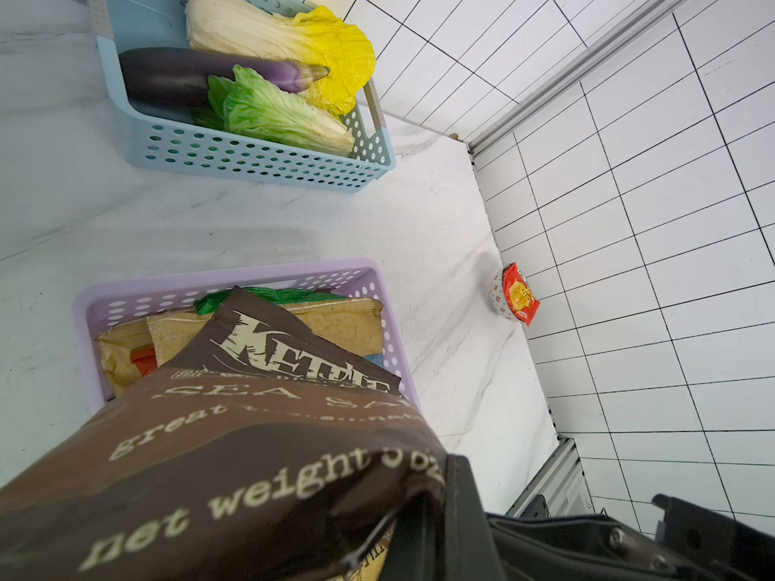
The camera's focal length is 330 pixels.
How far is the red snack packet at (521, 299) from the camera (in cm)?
68.4
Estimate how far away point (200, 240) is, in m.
0.342
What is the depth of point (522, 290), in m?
0.672
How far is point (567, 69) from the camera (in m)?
0.663
